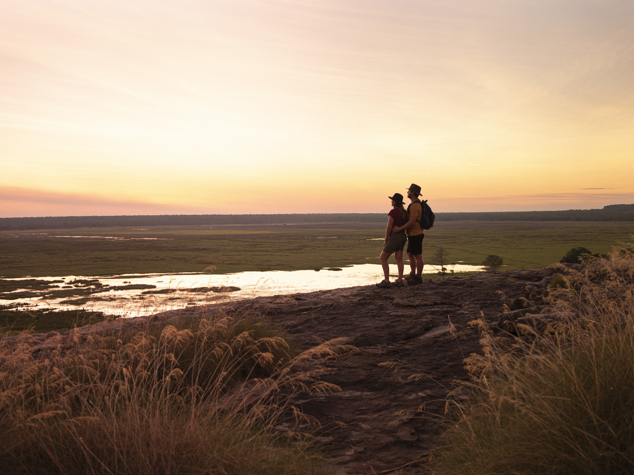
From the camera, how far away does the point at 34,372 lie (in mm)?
4506

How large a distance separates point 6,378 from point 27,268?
2446 inches

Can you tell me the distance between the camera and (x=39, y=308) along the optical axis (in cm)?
2959

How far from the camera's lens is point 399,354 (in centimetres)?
630

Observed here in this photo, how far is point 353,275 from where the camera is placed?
4697cm

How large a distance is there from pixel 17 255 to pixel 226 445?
85.3 m

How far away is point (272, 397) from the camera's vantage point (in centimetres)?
443

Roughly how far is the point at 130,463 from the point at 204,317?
11.8 feet

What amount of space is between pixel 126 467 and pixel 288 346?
3.29 m

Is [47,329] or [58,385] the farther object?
[47,329]

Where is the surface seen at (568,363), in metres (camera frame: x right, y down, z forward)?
(1.94, 0.97, 3.23)

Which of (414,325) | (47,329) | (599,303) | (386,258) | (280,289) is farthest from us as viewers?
(280,289)

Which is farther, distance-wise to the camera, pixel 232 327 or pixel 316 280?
pixel 316 280

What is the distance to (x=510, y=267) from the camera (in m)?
46.8

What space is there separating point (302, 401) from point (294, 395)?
0.16m

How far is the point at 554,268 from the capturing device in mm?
10989

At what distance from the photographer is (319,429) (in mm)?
4286

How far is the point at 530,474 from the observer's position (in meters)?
2.69

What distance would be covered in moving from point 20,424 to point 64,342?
461cm

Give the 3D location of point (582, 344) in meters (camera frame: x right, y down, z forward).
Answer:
(2.39, 0.96, 3.79)

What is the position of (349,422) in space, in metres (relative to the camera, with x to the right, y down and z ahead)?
(0.34, 1.92, 4.46)

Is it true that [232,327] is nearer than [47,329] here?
Yes

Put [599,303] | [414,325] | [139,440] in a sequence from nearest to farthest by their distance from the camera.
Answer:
[139,440] → [599,303] → [414,325]
